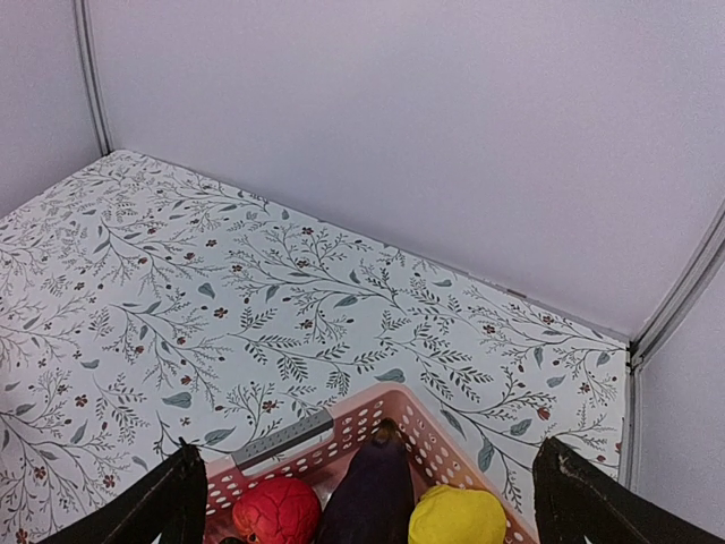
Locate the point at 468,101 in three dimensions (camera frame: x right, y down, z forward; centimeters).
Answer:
(12.2, -19.6, 41.1)

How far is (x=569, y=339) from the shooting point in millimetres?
448

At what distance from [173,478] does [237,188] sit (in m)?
0.638

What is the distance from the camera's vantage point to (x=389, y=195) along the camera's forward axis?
1.772ft

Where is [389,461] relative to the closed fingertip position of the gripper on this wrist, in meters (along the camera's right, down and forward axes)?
(0.018, 0.093, 0.175)

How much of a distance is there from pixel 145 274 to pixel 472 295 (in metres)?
0.449

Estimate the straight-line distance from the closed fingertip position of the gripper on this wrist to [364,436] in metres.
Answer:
0.244

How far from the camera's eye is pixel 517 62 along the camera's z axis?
1.177 feet

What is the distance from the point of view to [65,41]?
0.576 m

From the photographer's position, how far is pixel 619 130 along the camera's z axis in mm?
344

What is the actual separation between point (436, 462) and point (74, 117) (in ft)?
3.270

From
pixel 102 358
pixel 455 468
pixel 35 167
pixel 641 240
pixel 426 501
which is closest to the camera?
pixel 426 501

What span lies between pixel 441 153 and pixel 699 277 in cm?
37.4

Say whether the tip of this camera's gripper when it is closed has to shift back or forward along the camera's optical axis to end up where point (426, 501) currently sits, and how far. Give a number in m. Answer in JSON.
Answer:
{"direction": "forward", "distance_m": 0.133}

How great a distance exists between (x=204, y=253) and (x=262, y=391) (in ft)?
0.804

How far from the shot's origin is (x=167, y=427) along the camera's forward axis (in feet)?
1.066

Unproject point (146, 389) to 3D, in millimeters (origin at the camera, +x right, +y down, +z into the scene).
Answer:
(-231, 127, 353)

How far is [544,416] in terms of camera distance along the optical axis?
1.199 feet

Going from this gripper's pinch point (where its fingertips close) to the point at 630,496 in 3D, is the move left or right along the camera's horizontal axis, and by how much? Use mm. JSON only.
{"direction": "right", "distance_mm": 53}

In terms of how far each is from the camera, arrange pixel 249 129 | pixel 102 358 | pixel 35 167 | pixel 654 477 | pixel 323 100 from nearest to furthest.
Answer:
pixel 654 477 → pixel 102 358 → pixel 323 100 → pixel 249 129 → pixel 35 167

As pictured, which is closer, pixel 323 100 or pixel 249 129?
pixel 323 100

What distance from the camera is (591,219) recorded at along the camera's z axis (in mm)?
418

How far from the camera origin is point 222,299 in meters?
0.458

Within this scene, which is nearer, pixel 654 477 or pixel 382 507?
pixel 382 507

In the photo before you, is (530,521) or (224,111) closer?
(530,521)

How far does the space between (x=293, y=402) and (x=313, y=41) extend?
44.3 centimetres

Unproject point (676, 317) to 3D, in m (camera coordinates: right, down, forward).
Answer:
(0.418, 0.064, 0.396)
